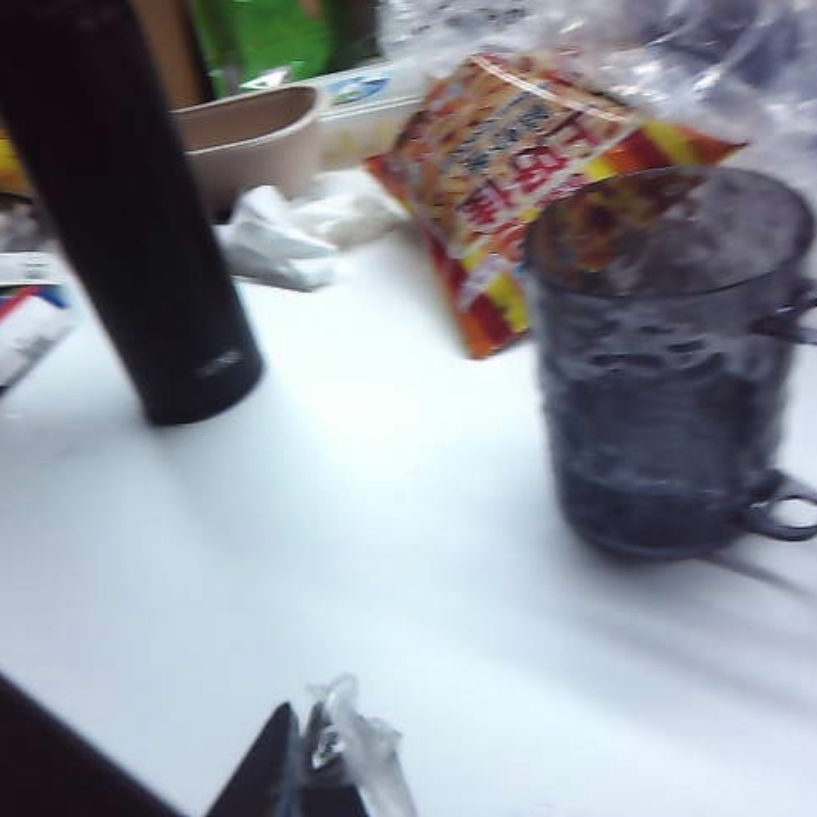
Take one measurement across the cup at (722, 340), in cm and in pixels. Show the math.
Actual size ~ 11.2 cm
Edges: (697, 168), (751, 531)
Apparent size = sqrt((751 - 697)**2 + (531 - 168)**2) = 367 px
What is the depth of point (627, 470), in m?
0.23
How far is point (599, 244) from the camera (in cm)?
25.4
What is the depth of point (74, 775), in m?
0.23
